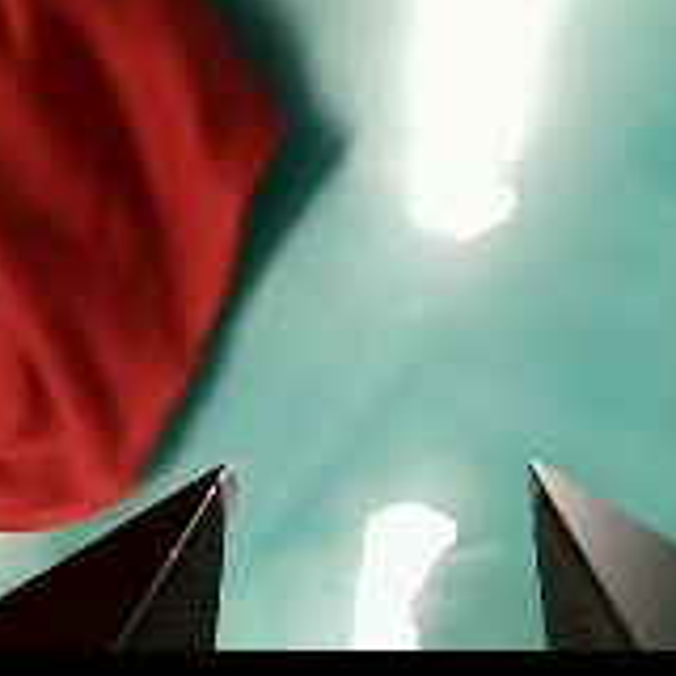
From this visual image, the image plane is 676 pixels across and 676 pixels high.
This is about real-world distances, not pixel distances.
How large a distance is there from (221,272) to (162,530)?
0.155 meters

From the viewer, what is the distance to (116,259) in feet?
0.940

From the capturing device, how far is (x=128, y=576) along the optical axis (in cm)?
12.0

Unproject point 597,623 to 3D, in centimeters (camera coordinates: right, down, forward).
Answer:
(3.7, 4.1, 13.9)

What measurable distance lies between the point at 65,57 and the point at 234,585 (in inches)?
8.16

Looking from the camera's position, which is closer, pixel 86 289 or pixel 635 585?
pixel 635 585

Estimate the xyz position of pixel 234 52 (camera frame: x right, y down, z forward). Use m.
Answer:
(-0.027, -0.076, 0.257)

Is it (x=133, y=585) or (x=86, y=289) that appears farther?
(x=86, y=289)

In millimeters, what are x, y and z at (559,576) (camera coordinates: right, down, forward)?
(36, 39, 158)

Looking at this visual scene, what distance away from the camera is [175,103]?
0.838 feet

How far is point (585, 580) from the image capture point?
14.4cm

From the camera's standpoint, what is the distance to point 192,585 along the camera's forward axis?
140mm

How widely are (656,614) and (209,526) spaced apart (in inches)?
2.55

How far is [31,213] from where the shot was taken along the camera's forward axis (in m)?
0.278

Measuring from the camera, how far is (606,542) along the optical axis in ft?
0.450

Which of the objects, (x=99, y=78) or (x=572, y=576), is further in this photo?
(x=99, y=78)

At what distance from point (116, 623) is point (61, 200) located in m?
0.188

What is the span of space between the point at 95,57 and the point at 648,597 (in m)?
0.199

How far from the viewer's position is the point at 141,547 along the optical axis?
0.130 meters

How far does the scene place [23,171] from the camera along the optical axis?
271 millimetres
